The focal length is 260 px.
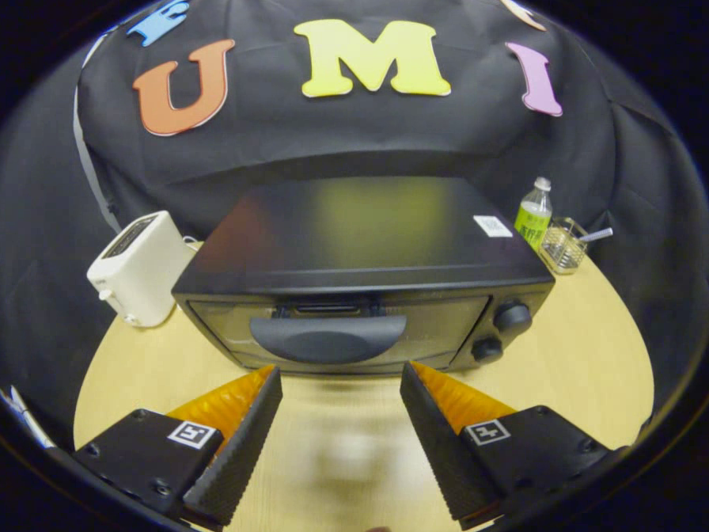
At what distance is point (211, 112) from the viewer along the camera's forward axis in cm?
42.6

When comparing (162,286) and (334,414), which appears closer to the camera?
(334,414)

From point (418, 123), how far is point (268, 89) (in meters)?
0.344

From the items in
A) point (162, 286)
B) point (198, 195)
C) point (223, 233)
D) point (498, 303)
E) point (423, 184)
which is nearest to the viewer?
point (498, 303)

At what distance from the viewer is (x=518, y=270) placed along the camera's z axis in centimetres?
16.3

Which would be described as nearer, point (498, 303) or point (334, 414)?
point (498, 303)

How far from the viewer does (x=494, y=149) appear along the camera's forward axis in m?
0.508

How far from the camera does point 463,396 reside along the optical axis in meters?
0.099

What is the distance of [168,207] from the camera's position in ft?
1.819

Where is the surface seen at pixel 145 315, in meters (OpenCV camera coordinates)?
(-0.357, 0.093, 0.331)

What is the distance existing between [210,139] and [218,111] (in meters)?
0.084

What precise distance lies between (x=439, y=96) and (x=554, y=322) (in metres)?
0.572

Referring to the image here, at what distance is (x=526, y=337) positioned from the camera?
316 millimetres

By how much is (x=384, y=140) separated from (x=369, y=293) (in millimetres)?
481

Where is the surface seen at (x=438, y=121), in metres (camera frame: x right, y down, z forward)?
(0.193, -0.373, 0.474)

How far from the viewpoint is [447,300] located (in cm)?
16.5

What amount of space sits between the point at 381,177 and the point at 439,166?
12.16 inches

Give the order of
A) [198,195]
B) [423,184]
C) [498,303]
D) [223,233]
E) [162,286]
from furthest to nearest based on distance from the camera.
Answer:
[198,195] → [162,286] → [423,184] → [223,233] → [498,303]

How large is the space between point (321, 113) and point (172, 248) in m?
0.439

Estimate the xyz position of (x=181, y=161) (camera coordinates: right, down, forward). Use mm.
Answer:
(-419, -302, 484)

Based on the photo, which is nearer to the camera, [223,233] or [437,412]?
[437,412]

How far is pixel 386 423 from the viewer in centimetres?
24.0

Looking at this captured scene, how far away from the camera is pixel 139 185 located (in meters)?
0.499
